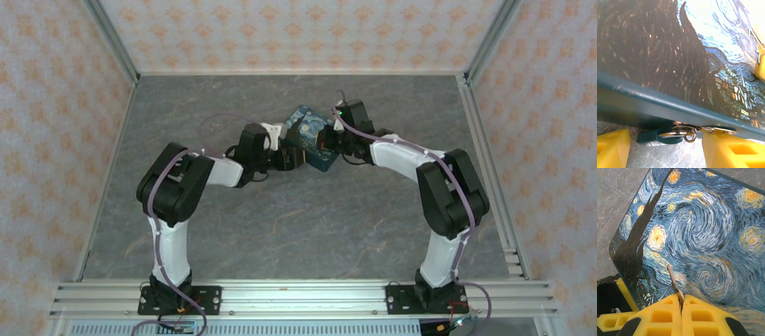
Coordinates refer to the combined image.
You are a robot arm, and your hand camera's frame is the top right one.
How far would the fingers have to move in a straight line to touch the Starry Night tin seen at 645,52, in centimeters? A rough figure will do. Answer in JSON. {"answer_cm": 7}
